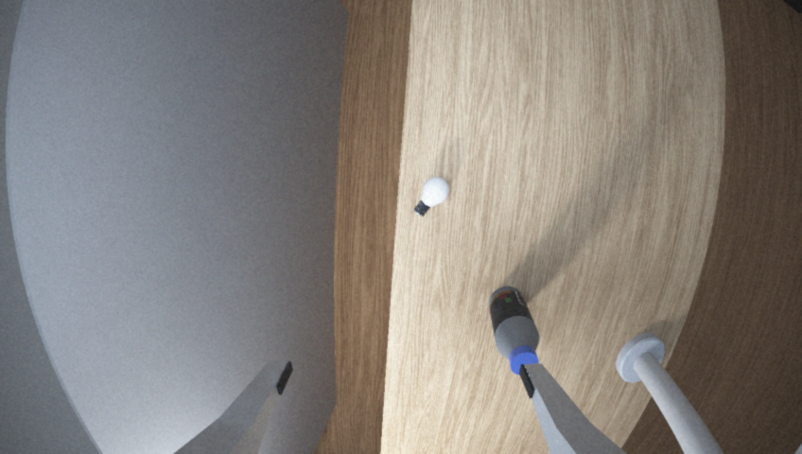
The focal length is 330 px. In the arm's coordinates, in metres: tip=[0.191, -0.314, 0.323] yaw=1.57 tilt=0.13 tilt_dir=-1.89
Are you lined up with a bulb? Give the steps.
Bulb: pixel (432, 195)
Spot straight below the gripper: (440, 209)
Offset right in the image ≈ -0.009 m
Offset up in the image ≈ 0.023 m
Image right, in the arm's axes = (cos(yaw), sin(yaw)) = (cos(1.57), sin(1.57)) = (0.001, 1.000)
Image up, in the arm's axes = (-sin(yaw), cos(yaw)) = (-1.000, 0.001)
Move = offset right × image right + offset up × image up = -0.009 × (0.001, 1.000) + 0.023 × (-1.000, 0.001) = (-0.023, -0.009) m
New position = tip + move = (0.191, -0.314) + (-0.023, -0.009) = (0.168, -0.323) m
Distance to move = √((-0.023)² + (-0.009)²) = 0.025 m
Lined up (within 0.02 m)? 0.025 ≥ 0.02, so no
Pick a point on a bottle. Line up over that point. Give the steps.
Bottle: pixel (514, 327)
Spot straight below the gripper: (440, 209)
Offset right in the image ≈ 0.090 m
Offset up in the image ≈ -0.107 m
Image right, in the arm's axes = (cos(yaw), sin(yaw)) = (cos(1.57), sin(1.57)) = (0.001, 1.000)
Image up, in the arm's axes = (-sin(yaw), cos(yaw)) = (-1.000, 0.001)
Move = offset right × image right + offset up × image up = 0.090 × (0.001, 1.000) + (-0.107) × (-1.000, 0.001) = (0.107, 0.090) m
New position = tip + move = (0.191, -0.314) + (0.107, 0.090) = (0.298, -0.224) m
Distance to move = √(0.107² + 0.090²) = 0.140 m
Lined up before the move (within 0.02 m)? 0.140 ≥ 0.02, so no
